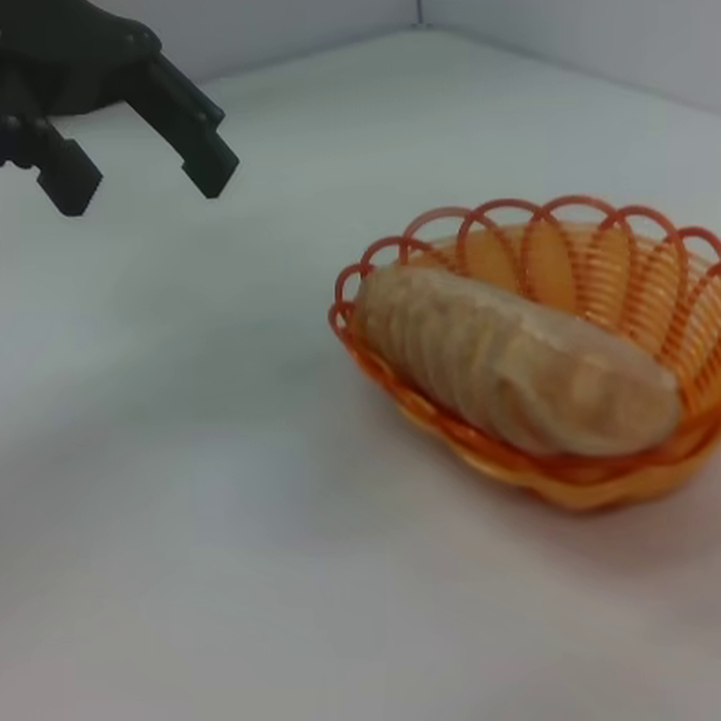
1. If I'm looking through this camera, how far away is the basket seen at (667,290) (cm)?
43.0 cm.
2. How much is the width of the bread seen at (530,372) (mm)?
44 mm.
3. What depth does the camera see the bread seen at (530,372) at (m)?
0.333 m.
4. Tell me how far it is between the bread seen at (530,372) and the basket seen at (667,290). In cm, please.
12.3 cm.
